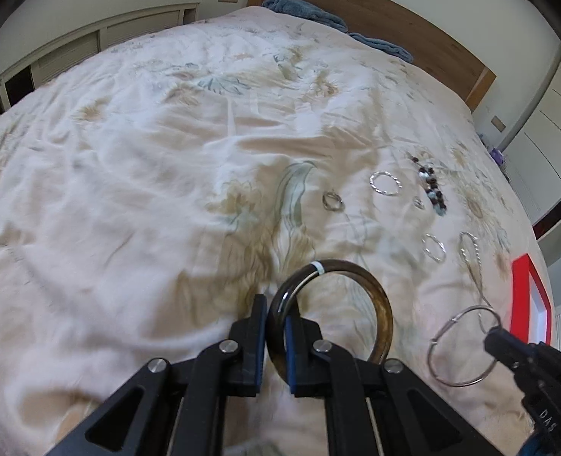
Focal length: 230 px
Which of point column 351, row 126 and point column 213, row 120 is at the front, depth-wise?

Point column 213, row 120.

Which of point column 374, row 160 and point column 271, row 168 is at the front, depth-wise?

Point column 271, row 168.

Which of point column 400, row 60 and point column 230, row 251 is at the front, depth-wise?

Point column 230, row 251.

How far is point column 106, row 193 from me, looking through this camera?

142mm.

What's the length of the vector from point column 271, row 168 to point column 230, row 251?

84mm.

